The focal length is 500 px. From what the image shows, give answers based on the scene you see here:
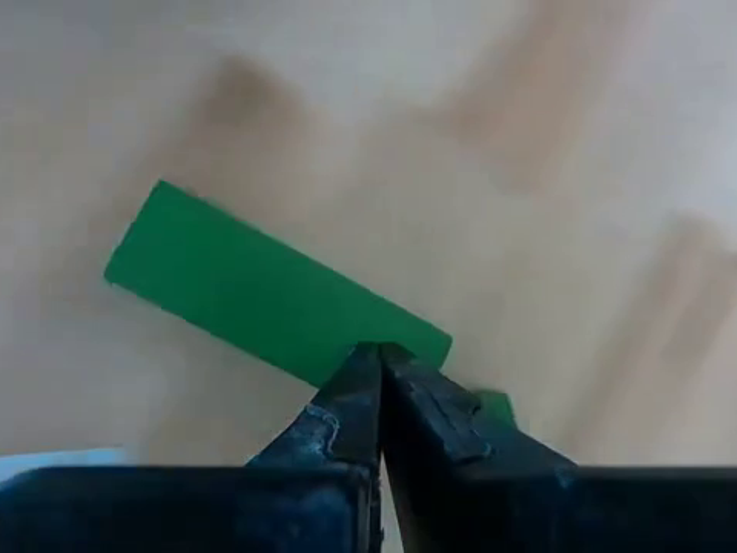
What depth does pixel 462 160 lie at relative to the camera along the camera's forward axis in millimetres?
136

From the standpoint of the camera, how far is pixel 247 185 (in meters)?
0.118

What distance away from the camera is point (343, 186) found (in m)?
0.125

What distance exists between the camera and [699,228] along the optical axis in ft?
0.518

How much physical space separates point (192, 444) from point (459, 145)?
0.101m

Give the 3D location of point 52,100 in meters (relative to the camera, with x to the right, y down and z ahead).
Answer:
(-0.071, -0.039, 0.106)

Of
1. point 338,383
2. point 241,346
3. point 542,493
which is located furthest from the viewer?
point 241,346

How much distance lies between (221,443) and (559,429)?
9.0 centimetres

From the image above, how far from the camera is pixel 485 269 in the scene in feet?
0.443

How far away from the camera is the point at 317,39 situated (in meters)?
0.126

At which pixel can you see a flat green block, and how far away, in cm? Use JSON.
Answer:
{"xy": [257, 289], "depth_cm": 11.8}

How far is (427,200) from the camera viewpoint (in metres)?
0.132

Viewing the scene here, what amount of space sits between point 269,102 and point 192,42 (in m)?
0.023

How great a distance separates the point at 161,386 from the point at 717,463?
6.30 inches

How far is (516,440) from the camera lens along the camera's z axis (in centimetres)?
6.6

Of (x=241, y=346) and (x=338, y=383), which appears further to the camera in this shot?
(x=241, y=346)

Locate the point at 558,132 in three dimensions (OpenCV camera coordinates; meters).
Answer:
(0.054, -0.041, 0.145)

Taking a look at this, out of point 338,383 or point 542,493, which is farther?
point 338,383
